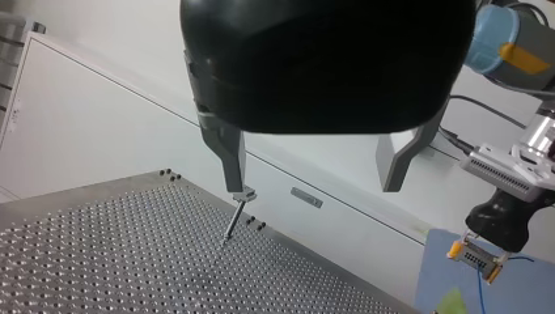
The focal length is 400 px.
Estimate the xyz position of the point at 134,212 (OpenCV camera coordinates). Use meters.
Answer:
(-0.265, 0.077, 0.715)

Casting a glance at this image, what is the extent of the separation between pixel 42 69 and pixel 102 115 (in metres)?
0.334

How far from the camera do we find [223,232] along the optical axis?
79.8 cm

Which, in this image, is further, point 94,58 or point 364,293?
point 94,58

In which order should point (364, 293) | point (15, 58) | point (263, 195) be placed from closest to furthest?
point (364, 293), point (263, 195), point (15, 58)

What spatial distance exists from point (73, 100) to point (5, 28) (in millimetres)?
689

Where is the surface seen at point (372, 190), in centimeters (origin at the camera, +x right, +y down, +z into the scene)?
(34.5, 8.0, 151.6)

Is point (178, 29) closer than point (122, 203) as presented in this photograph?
No

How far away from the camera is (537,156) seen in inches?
18.08

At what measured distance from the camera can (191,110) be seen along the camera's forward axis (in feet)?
5.053

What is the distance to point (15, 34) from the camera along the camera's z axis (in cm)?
189.8

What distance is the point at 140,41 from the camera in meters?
1.757

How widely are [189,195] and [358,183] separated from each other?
81.1 centimetres

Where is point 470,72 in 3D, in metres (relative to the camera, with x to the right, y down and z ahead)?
(0.664, -0.342, 1.408)

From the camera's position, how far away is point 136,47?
1.767 metres

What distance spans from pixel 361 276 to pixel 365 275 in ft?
0.046

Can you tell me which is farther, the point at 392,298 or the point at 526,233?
the point at 392,298

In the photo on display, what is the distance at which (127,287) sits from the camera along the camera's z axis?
525 mm

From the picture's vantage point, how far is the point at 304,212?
1371mm

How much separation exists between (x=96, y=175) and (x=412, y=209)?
1.257 metres

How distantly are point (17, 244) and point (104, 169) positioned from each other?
1160 mm

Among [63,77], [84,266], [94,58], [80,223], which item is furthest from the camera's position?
[94,58]

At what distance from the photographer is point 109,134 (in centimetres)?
157.2
